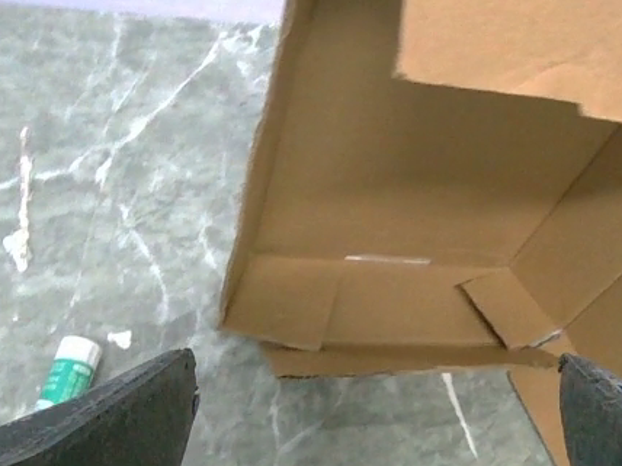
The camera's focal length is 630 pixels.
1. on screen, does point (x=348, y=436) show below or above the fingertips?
below
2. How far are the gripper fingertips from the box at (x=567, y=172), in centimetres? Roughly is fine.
26
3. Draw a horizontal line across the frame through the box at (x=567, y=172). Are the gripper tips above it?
no
